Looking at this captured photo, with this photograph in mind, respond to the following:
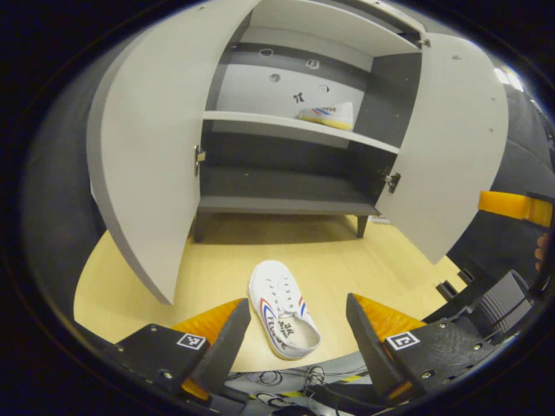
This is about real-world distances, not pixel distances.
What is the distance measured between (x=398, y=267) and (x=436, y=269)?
0.656 ft

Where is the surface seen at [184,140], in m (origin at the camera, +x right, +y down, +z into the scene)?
(-0.138, -0.111, 0.229)

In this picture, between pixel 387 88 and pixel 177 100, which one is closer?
pixel 177 100

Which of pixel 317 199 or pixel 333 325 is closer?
pixel 333 325

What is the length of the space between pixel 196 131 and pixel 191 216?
0.177 metres

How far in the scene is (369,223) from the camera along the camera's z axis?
653mm

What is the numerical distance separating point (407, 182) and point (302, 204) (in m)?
0.289

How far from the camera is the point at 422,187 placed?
34.0 centimetres

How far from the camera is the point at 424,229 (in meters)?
0.328

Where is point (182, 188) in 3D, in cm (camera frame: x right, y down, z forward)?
(-15.0, -3.5, 26.3)

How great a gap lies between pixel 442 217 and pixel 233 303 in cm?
42.5

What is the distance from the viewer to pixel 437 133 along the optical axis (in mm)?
270

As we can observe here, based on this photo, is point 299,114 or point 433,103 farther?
point 299,114

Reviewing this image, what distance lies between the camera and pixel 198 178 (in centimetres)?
36.9

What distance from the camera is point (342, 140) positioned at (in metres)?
0.654

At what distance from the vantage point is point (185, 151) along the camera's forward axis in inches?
9.62

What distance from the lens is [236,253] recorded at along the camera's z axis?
1.426ft

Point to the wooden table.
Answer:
[119, 277]
